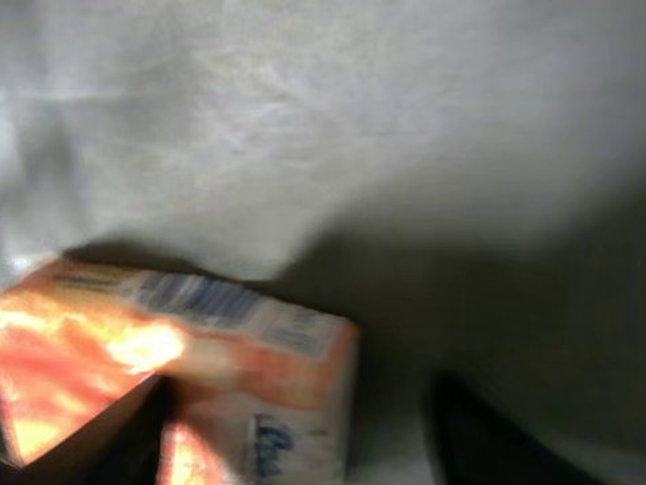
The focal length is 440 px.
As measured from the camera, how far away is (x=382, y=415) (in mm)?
99

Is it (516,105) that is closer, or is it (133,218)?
(516,105)

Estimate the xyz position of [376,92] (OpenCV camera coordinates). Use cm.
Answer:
(0.9, -2.5, 7.2)

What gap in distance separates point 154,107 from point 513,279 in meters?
0.074

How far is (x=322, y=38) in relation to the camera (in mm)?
71

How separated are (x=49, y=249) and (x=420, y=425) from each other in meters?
0.096

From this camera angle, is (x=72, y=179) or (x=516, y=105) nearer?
(x=516, y=105)

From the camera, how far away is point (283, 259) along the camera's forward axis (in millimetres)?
89

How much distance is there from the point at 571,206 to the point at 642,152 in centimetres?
1.2

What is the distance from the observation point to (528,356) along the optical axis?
0.086 metres

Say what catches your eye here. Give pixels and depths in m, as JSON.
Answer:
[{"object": "orange box", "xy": [199, 359], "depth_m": 0.080}, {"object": "blurred barcode", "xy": [186, 290], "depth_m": 0.092}]

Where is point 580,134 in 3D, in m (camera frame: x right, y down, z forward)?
(0.040, -0.017, 0.069)

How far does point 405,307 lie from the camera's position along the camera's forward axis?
8.7cm

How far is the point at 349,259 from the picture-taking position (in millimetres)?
86

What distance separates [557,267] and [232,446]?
2.65 inches

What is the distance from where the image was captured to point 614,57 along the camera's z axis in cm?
6.4

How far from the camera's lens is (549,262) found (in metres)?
0.078
